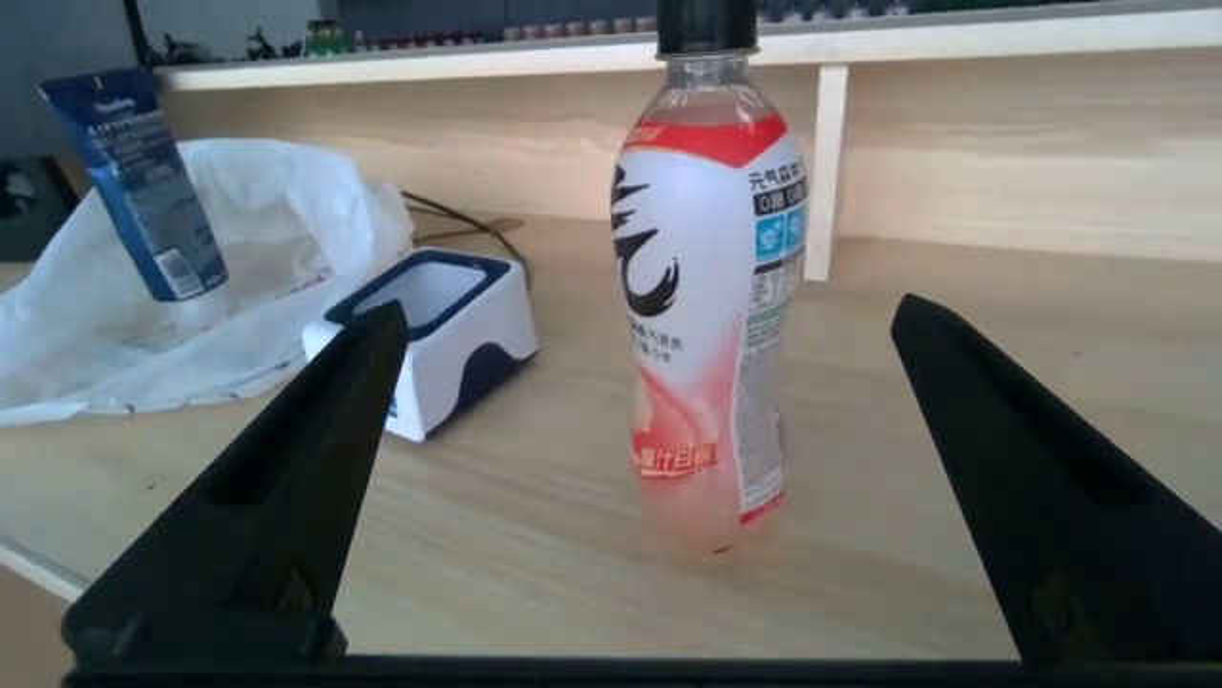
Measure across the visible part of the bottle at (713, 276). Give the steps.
Actual span: about 6.1 cm
Edge pixels: (619, 276), (799, 276)
Span in the image = 799 - 619 = 180 px
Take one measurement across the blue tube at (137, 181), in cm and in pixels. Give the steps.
Actual span: about 6.8 cm
Edge pixels: (104, 199), (179, 159)
Span in the image = sqrt((179 - 104)^2 + (199 - 159)^2) = 85 px
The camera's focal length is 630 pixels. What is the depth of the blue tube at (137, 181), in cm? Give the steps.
Depth = focal length * actual span / span in the image = 630 * 6.8 / 85 = 50.4 cm
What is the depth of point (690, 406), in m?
0.230
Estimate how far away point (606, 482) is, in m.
0.327
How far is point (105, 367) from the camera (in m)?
0.478
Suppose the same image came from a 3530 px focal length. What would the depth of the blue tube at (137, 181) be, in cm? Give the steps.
Depth = focal length * actual span / span in the image = 3530 * 6.8 / 85 = 282.4 cm
